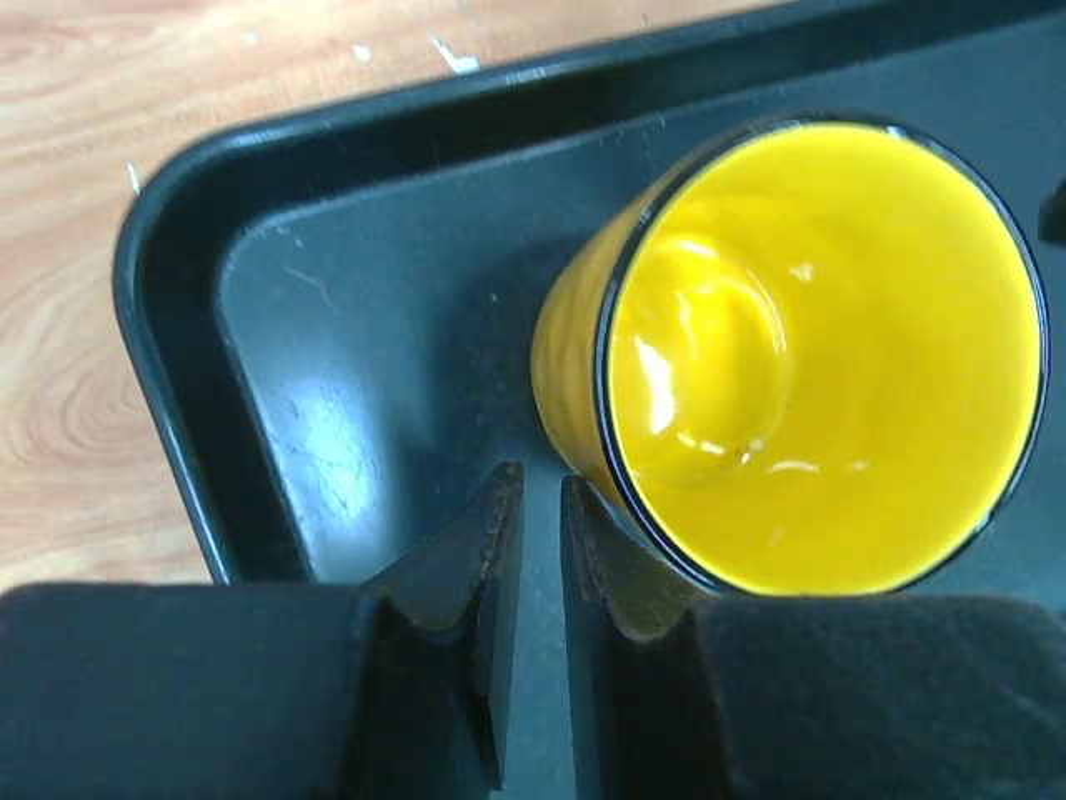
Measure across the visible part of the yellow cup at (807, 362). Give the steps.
Actual span ≈ 8.7 cm
Edges: (641, 529), (985, 185)
Span in the image = √((985 - 641)² + (529 - 185)²) = 486 px
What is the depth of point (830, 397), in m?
0.164
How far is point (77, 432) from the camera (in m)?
0.167
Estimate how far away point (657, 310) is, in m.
0.171
